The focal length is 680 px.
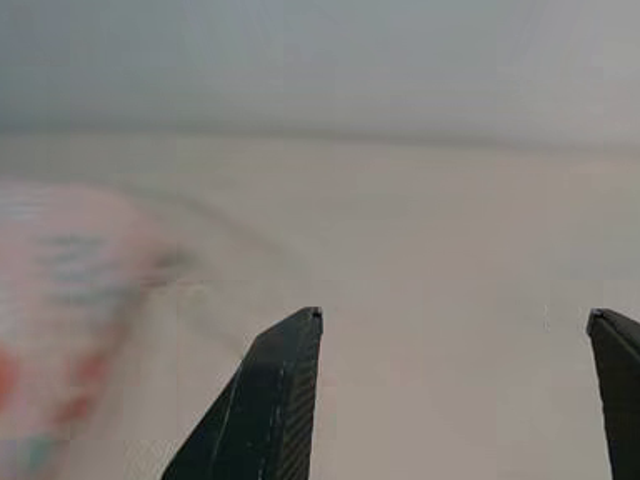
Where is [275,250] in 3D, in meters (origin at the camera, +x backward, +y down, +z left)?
(-0.783, 0.012, 0.049)

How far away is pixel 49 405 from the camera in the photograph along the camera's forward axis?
1.692 ft

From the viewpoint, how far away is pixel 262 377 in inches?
3.34

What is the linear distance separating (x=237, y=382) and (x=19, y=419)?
0.464 m

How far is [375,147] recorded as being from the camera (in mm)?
944

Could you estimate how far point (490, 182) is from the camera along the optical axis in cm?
86.4

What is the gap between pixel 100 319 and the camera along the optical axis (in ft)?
1.912

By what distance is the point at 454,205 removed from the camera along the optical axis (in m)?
0.827

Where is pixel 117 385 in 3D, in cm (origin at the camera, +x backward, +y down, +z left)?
(-61.2, 12.7, 17.5)

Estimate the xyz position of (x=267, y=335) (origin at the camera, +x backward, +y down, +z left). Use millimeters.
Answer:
(-96, 13, 7)

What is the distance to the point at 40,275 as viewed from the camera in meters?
0.569

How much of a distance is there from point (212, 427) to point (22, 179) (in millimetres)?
911

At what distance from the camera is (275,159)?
0.924 metres

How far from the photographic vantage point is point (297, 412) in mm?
86
